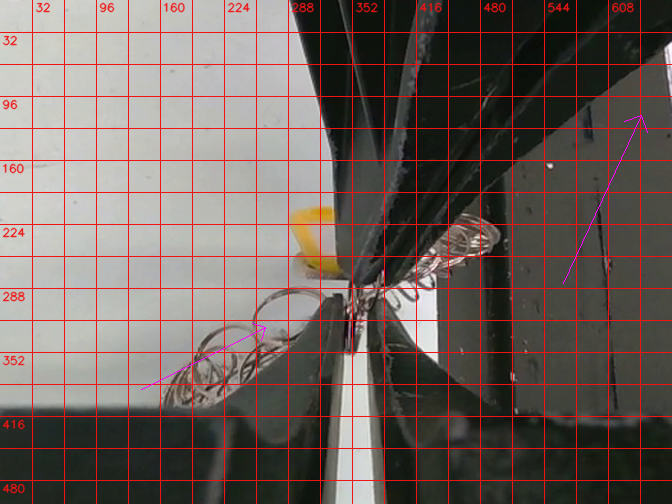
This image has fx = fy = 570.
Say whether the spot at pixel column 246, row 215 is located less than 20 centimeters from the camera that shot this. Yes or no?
No.
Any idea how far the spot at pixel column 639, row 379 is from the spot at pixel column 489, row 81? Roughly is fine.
~30 centimeters.
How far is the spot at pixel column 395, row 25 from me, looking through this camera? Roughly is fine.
~9 centimeters.
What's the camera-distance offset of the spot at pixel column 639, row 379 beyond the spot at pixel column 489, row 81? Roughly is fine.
~24 centimeters.
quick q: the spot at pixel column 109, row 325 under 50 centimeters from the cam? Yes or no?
Yes.
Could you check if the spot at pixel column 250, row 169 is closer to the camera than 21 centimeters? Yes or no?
No.
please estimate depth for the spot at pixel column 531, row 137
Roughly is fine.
~9 centimeters.
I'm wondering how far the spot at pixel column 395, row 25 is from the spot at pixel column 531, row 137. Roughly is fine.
~3 centimeters.
